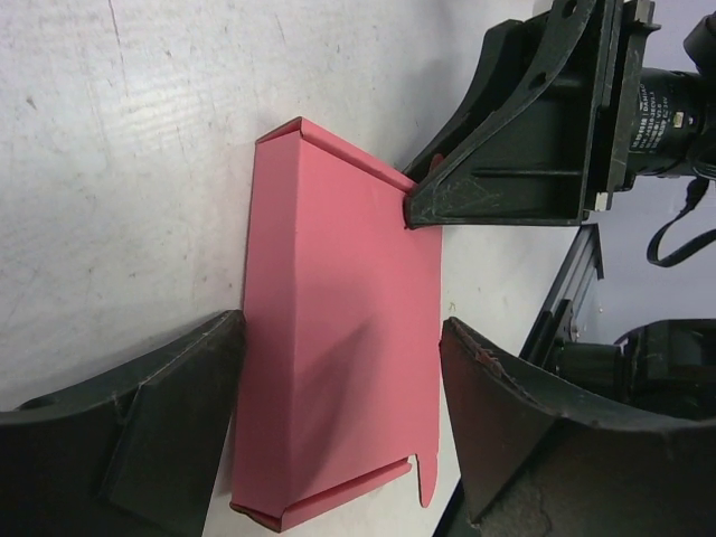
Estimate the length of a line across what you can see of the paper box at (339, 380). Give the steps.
Real size ≈ 12.8 cm
Edges: (333, 507), (352, 147)
Apparent size = sqrt((352 - 333)^2 + (507 - 147)^2) = 361 px
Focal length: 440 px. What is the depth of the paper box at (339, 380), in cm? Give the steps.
Distance from the camera = focal length * real size / apparent size = 440 * 12.8 / 361 = 15.6 cm
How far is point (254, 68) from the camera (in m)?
0.16
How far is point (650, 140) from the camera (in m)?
0.21
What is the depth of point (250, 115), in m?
0.16
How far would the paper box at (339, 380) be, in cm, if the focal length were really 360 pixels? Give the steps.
Distance from the camera = focal length * real size / apparent size = 360 * 12.8 / 361 = 12.8 cm
